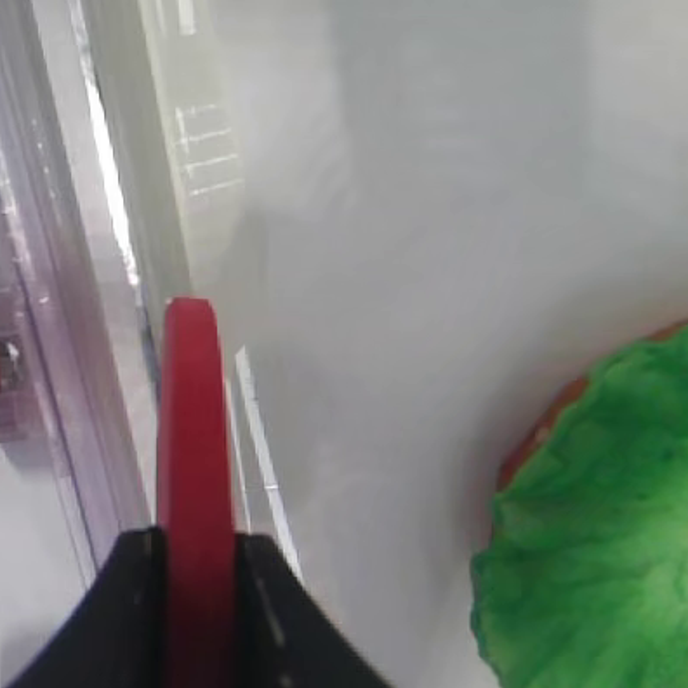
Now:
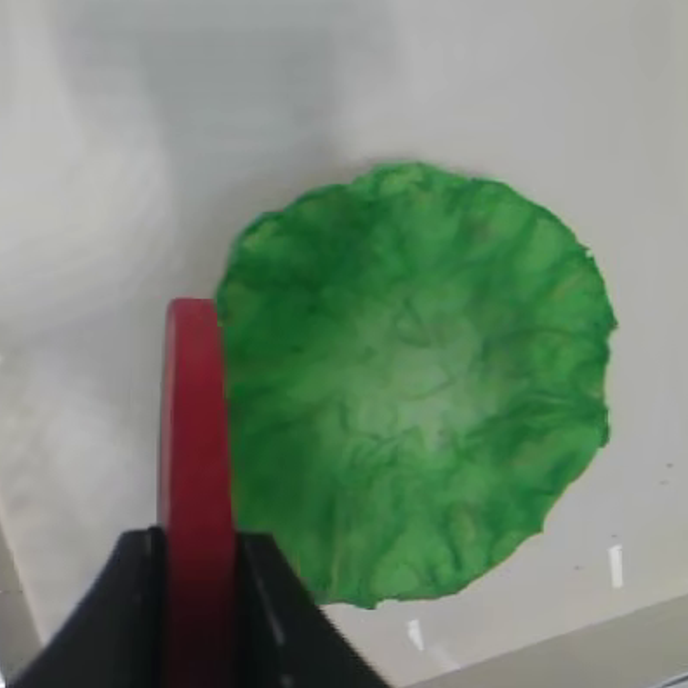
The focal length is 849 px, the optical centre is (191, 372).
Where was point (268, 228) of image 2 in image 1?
[637, 359]
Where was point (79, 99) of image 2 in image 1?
[420, 173]
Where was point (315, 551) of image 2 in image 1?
out of view
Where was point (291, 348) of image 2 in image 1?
[633, 495]
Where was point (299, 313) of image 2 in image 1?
[653, 458]
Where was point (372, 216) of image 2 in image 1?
out of view
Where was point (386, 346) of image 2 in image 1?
out of view
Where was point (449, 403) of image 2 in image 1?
out of view
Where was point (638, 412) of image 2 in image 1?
out of view
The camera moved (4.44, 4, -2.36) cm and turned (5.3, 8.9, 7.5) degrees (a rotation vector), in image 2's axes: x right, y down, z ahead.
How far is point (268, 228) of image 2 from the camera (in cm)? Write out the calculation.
Same point in image 1: (637, 359)
Lens distortion: small
Without the rotation = (637, 359) rotated by (-5.3, -8.9, -7.5) degrees = (480, 390)
Disparity in x = 480 - 268 = 212 px
Pixels from centre = 480 - 191 = 289 px
Depth = (focal length * move right - pixels from centre * move ahead) / disparity = (849 * 4.44 - 289 * (-2.36)) / 212 = (3769.56 - (-682.04)) / 212 = 4451.6 / 212 = 21.0 cm
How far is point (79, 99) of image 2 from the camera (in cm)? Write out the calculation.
Same point in image 1: (420, 173)
Lens distortion: small
Without the rotation = (420, 173) rotated by (-5.3, -8.9, -7.5) degrees = (259, 240)
Disparity in x = 259 - 79 = 180 px
Pixels from centre = 259 - 191 = 68 px
Depth = (focal length * move right - pixels from centre * move ahead) / disparity = (849 * 4.44 - 68 * (-2.36)) / 180 = (3769.56 - (-160.48)) / 180 = 3930.04 / 180 = 21.8 cm
